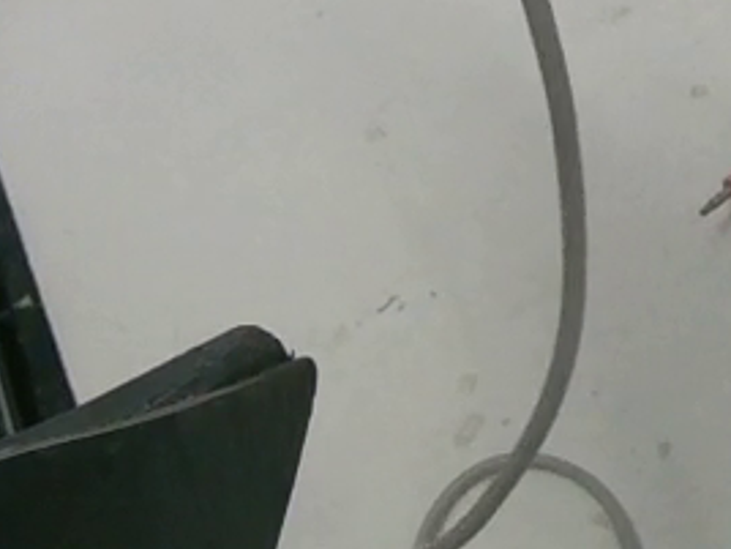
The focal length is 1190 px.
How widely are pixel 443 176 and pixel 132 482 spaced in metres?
0.331

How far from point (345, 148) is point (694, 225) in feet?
0.493

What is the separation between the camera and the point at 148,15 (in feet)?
1.903

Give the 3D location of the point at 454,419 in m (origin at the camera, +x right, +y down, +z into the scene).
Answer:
(0.028, 0.044, 0.373)

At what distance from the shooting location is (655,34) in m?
0.431

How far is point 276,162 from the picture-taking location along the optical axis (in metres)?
0.480

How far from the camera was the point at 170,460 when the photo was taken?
0.119m

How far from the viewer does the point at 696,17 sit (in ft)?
1.399

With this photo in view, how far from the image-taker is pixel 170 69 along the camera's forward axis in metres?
0.546

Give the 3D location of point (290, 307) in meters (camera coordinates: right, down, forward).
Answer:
(-0.023, 0.011, 0.431)

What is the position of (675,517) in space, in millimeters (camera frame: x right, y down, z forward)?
(85, 67, 320)

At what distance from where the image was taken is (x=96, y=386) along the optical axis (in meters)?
0.450

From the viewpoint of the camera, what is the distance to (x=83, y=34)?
592mm

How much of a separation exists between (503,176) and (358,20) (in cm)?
12.5

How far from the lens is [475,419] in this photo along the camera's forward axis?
36.9cm
